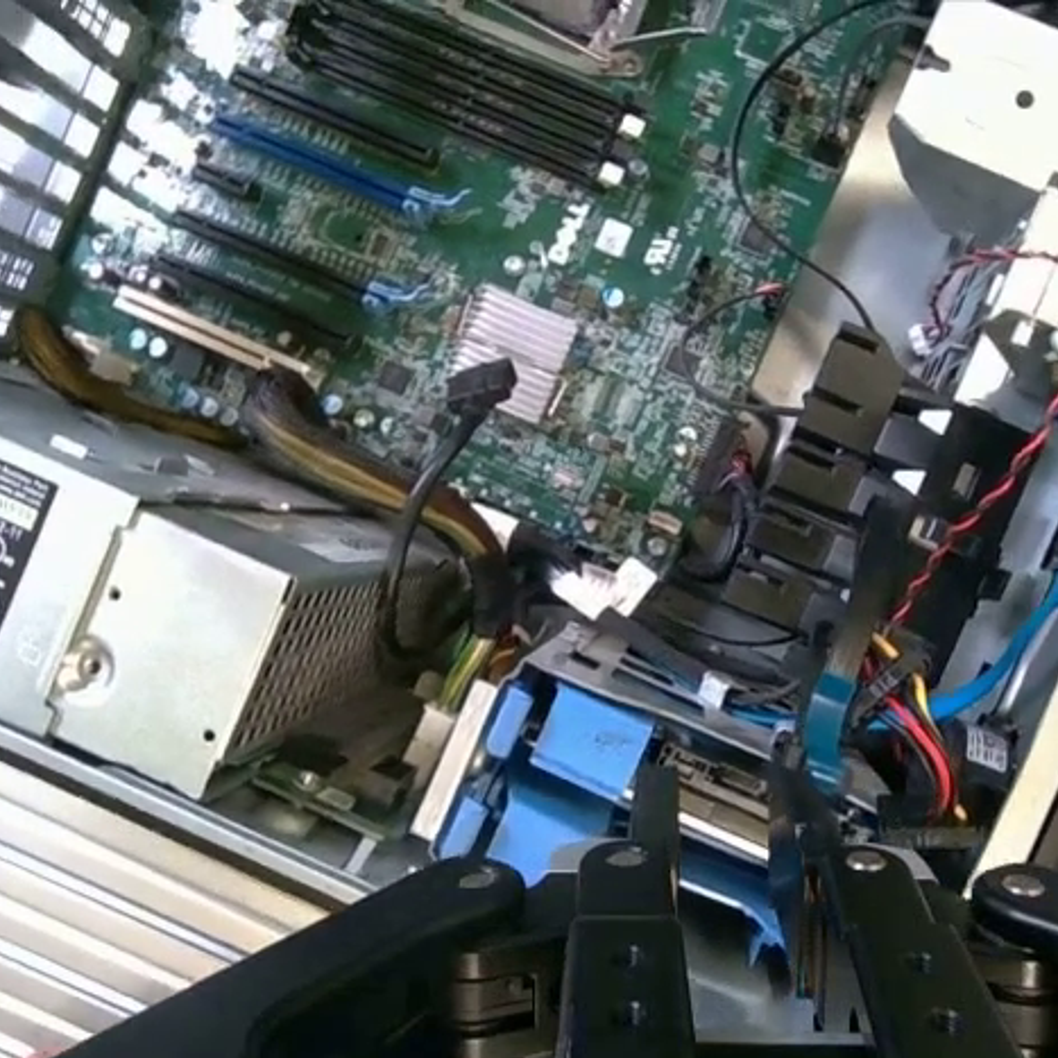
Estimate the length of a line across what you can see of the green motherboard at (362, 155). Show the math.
Actual span ≈ 26.8 cm
Opposite edges: (148, 83), (751, 288)
Apparent span = √((751 - 148)² + (288 - 83)²) = 637 px
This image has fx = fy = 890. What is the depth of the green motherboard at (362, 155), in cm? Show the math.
Depth = focal length · actual span / apparent span = 890 · 26.8 / 637 = 37.4 cm
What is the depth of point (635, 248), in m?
0.37
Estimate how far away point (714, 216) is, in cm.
36.4
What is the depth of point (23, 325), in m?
0.30
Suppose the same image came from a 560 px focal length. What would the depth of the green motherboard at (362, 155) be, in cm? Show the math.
Depth = focal length · actual span / apparent span = 560 · 26.8 / 637 = 23.6 cm
